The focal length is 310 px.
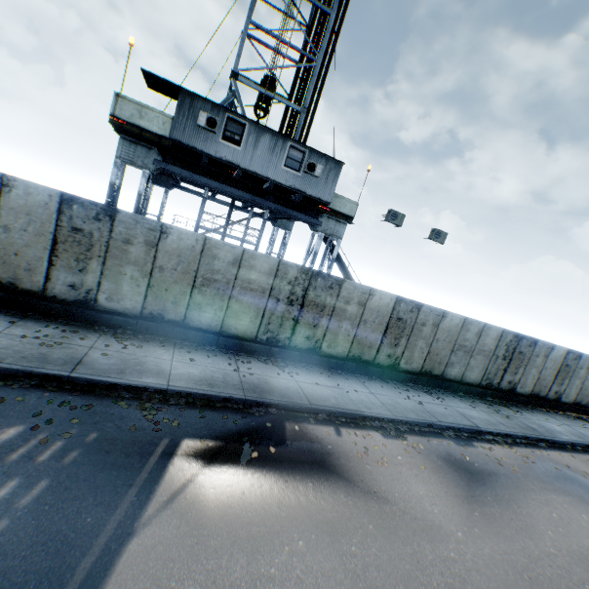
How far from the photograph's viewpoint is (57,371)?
6495 millimetres

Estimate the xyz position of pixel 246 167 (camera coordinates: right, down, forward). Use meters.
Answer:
(-1.94, -5.11, 12.70)

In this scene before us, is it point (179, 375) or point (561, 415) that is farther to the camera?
point (561, 415)

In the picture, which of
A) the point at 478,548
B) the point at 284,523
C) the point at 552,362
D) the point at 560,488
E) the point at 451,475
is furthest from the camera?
the point at 552,362

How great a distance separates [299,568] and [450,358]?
37.8 ft

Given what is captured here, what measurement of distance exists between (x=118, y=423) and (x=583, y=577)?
914 centimetres

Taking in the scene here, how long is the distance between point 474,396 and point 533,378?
3954mm

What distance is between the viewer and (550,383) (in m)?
16.0

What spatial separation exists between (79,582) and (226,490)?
2.14 m

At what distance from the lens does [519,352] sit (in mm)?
14720

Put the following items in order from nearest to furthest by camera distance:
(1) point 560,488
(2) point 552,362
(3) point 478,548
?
(3) point 478,548
(1) point 560,488
(2) point 552,362

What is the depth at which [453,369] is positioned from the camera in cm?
1373

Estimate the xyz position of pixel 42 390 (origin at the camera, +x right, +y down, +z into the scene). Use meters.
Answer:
(-4.89, 1.87, 6.08)

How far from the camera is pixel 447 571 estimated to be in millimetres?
4864

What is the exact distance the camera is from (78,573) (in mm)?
3404

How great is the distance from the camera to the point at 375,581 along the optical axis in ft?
14.3

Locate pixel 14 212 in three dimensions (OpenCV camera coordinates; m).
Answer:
(-7.09, -2.07, 8.04)

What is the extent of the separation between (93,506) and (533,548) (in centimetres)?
795

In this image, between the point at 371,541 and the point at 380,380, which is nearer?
the point at 371,541

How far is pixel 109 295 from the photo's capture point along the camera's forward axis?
29.8ft

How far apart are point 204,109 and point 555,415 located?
2155 centimetres

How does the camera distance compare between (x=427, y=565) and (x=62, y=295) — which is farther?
(x=62, y=295)

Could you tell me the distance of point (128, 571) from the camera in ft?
11.7
